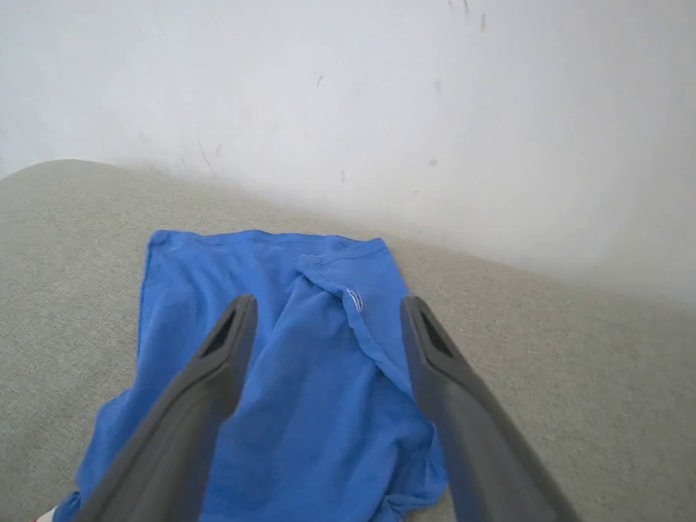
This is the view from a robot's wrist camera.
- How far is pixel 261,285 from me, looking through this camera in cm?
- 31.9 cm
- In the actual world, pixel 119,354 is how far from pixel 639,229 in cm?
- 52.3 cm
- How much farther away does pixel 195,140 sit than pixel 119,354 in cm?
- 35.9 cm
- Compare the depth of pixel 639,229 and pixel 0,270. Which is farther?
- Pixel 639,229
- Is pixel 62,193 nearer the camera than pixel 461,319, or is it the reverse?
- Pixel 461,319
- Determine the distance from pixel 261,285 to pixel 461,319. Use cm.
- 17.0 cm
